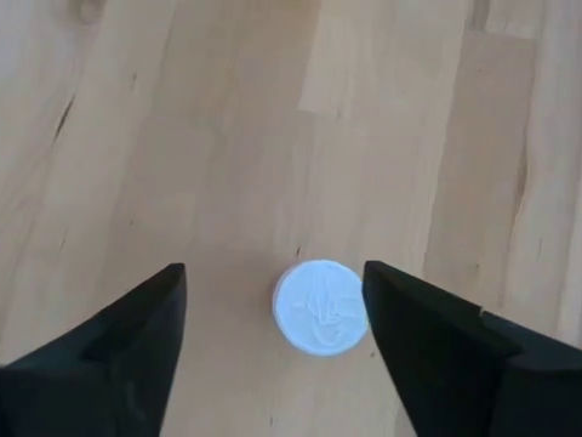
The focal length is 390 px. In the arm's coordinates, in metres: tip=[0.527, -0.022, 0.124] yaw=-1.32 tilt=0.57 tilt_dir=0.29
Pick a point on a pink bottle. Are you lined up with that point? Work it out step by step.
Pink bottle: pixel (318, 307)
Where the gripper would land: (272, 289)
Error right in the image ≈ 0.018 m
Error up in the image ≈ -0.008 m
Image right, in the arm's axes = (cos(yaw), sin(yaw)) = (cos(-1.32), sin(-1.32)) = (0.248, -0.969)
Image up, in the arm's axes = (-sin(yaw), cos(yaw)) = (0.969, 0.248)
Move = error right × image right + error up × image up = 0.018 × (0.248, -0.969) + (-0.008) × (0.969, 0.248) = (-0.003, -0.019) m
Target = tip + move = (0.527, -0.022) + (-0.003, -0.019) = (0.524, -0.041) m
Length of the move = √((-0.003)² + (-0.019)²) = 0.019 m
Lined up (within 0.02 m)? 0.019 < 0.02, so yes
